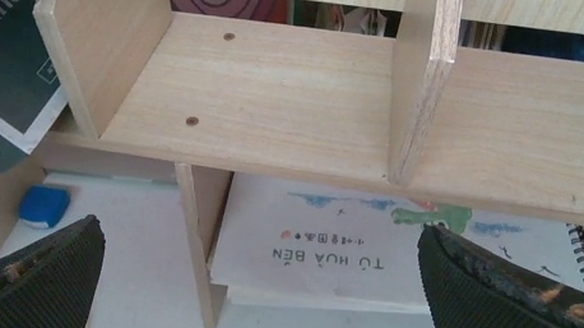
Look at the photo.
Question: For the next grasp on the spiral notebook, shift left or shift right?
Answer: right

Question: How much farther forward along the gripper's pointing direction is the spiral notebook than the fingertips? I need it in centimetres. Digits only.
Answer: 12.7

